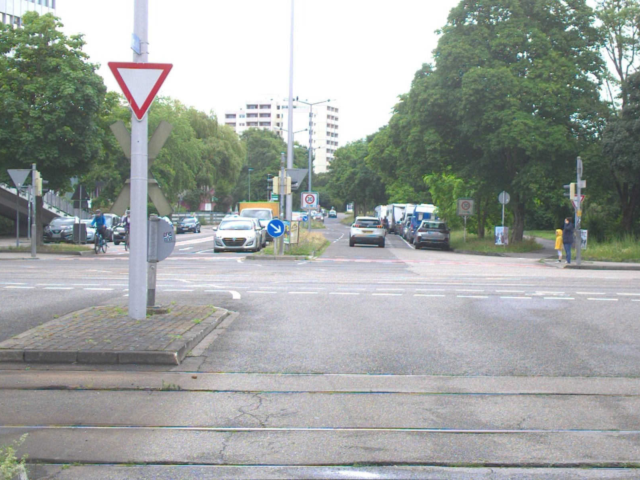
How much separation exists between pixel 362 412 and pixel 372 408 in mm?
329

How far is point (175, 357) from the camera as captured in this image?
13.7 meters

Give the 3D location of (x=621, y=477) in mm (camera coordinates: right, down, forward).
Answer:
(1797, 1404, 8166)

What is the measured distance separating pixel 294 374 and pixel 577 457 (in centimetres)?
487

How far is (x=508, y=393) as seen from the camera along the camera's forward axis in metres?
12.1

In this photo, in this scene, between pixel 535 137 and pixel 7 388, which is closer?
pixel 7 388

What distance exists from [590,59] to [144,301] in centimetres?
4856

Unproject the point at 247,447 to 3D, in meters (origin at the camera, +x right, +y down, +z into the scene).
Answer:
(-0.49, 1.37, 9.13)

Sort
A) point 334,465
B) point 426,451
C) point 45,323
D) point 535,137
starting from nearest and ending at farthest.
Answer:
point 334,465 < point 426,451 < point 45,323 < point 535,137

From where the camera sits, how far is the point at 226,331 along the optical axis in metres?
16.8

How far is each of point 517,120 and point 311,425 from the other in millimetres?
55231

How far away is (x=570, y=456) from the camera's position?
8.84 m

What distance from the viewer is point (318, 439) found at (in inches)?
373

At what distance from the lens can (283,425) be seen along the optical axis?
10070 millimetres

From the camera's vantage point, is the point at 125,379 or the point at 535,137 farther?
the point at 535,137

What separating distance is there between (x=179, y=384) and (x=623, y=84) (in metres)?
55.0

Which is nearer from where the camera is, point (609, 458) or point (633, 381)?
point (609, 458)

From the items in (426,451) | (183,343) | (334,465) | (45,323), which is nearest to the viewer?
(334,465)

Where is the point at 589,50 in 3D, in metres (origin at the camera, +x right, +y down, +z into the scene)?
(13.53, -9.46, 68.70)

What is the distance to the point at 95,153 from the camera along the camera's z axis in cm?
5178

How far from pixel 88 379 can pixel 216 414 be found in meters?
2.49

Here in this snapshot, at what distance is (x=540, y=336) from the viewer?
16.5 m

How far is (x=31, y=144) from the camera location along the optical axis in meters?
50.9
